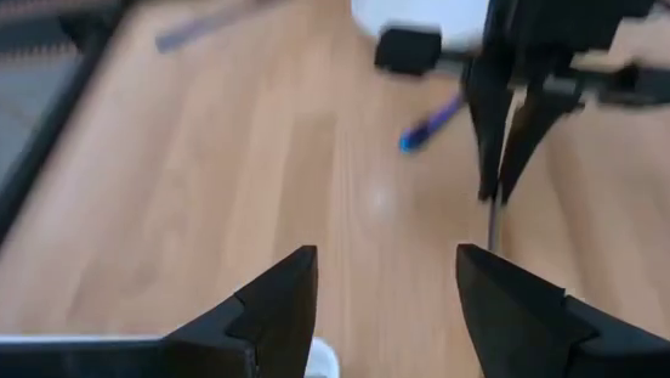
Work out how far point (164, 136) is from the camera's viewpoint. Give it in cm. 44.3 cm
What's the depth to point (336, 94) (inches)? 16.4 in
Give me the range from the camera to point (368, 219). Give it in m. 0.328 m
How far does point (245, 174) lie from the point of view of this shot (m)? 0.386 m
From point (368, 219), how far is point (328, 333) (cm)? 9.7 cm
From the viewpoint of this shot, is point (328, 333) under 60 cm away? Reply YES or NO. YES
